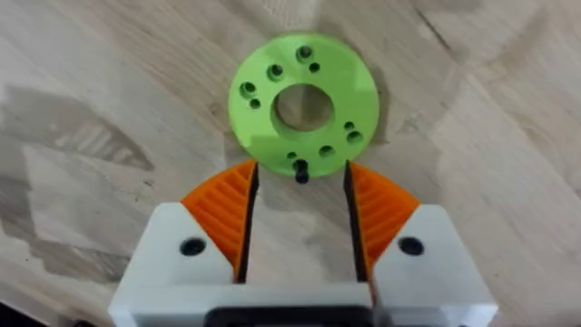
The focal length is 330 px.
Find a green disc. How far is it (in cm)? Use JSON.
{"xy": [303, 58], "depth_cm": 18.4}
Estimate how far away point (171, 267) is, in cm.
10.9
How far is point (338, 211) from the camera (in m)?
0.25
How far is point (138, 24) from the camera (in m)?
0.20
